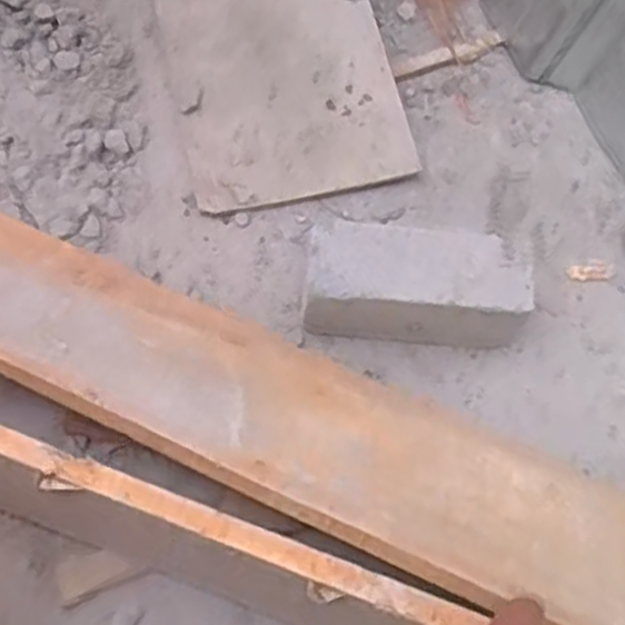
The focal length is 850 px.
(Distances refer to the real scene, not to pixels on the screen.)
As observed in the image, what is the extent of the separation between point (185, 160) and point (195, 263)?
4.16 inches

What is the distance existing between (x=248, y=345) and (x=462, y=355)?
0.673ft

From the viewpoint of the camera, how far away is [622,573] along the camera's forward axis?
65.9cm

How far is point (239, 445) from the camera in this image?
0.651 metres

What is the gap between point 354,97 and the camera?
34.36 inches

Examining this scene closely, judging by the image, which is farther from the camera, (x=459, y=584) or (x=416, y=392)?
(x=416, y=392)

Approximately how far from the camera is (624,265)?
848 millimetres

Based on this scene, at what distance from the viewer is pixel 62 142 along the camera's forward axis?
84.0 centimetres

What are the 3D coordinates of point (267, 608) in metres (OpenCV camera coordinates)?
(-0.037, 0.241, 0.703)

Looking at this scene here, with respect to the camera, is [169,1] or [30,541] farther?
[169,1]

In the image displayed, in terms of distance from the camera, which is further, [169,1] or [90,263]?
[169,1]

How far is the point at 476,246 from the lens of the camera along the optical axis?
0.735 m

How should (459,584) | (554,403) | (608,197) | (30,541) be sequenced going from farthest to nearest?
(608,197) → (554,403) → (30,541) → (459,584)

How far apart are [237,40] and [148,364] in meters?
0.398

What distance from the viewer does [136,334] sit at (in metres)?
0.709

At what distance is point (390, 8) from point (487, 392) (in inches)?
17.78

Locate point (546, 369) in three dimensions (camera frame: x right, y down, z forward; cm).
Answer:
(22.1, 5.4, 80.6)

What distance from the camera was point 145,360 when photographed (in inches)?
27.24

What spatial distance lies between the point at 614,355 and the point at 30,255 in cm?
55.6

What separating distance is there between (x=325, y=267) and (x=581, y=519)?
0.952 feet

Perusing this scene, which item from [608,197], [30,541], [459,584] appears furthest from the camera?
[608,197]

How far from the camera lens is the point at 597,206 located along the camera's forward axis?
0.869m

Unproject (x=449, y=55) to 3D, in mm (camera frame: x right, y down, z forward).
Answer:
(153, -286, 929)
